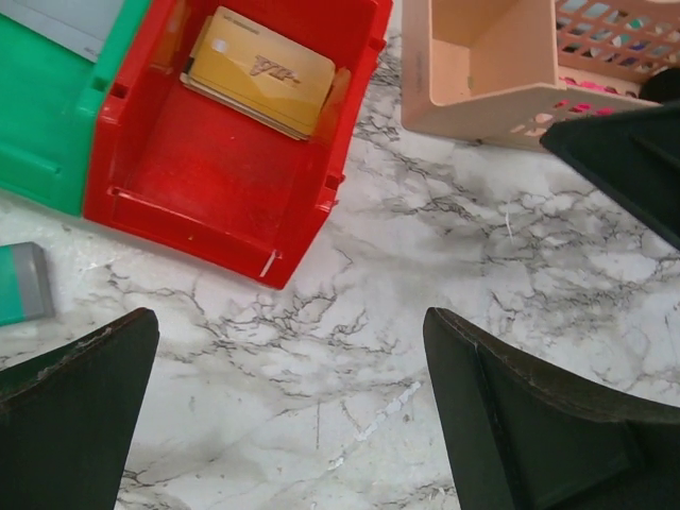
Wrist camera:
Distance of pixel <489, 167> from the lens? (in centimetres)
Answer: Approximately 37.8 cm
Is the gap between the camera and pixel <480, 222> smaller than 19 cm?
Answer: No
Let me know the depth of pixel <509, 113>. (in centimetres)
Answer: Approximately 32.8 cm
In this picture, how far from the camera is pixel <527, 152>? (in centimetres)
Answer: Approximately 39.4 cm
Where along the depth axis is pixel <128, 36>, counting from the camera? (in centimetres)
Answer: Approximately 21.8 cm
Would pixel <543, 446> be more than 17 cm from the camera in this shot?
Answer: No
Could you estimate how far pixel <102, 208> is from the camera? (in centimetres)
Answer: Approximately 23.8 cm
